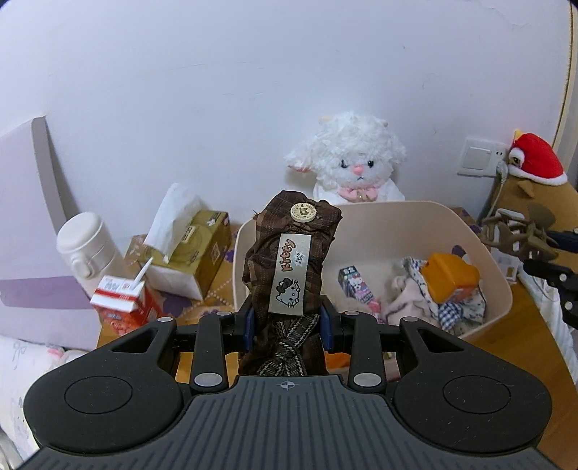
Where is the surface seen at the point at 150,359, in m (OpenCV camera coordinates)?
(-0.041, 0.034, 0.065)

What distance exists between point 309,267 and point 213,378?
7.8cm

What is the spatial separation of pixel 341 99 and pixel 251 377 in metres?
0.422

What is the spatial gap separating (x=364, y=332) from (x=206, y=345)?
0.053 meters

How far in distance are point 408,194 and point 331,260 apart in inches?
7.40

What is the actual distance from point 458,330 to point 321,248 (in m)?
0.218

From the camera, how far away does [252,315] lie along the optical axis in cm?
11.7

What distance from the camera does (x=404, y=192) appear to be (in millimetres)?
447

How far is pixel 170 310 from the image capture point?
1.172 ft

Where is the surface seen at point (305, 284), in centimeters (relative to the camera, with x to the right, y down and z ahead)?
(0.6, 2.0, 12.7)

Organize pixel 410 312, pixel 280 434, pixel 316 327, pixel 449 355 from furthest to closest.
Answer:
pixel 410 312 > pixel 316 327 > pixel 449 355 > pixel 280 434

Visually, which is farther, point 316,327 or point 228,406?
point 316,327

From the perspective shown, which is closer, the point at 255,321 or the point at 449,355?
the point at 449,355

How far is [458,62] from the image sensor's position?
0.865 feet

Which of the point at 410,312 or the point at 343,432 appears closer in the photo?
the point at 343,432

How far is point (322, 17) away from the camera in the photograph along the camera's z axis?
0.992ft

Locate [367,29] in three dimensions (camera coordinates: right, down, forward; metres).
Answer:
(0.111, -0.312, 0.291)

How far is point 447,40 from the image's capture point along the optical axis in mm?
251

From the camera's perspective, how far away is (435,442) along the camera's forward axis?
0.037m

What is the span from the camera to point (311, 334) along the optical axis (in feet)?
0.382

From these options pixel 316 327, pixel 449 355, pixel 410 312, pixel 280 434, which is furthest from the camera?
pixel 410 312

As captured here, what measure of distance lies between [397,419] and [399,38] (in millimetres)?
429

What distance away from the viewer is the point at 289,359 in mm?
107
